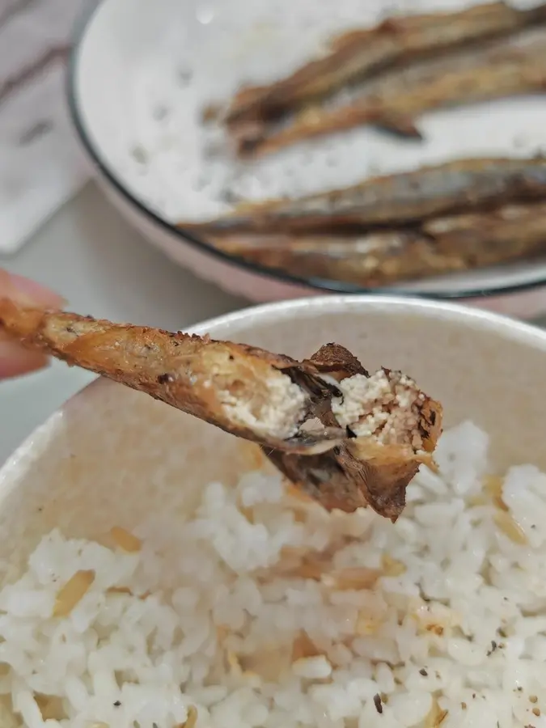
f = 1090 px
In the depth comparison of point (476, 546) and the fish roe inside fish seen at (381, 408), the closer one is the fish roe inside fish seen at (381, 408).
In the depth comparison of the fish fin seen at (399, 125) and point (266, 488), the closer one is point (266, 488).
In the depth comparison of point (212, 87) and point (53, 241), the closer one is point (53, 241).
